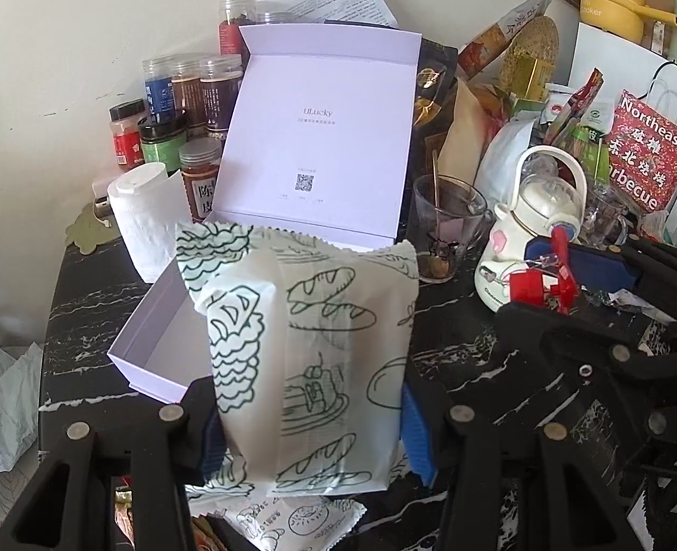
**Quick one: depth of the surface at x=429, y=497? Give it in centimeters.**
21.9cm

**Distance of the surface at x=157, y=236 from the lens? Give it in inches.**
12.6in

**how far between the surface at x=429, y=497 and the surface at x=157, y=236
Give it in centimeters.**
36.9cm

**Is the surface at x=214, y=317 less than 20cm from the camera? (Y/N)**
Y

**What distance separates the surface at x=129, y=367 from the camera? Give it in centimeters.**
22.4cm

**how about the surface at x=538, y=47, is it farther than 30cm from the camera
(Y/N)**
Y

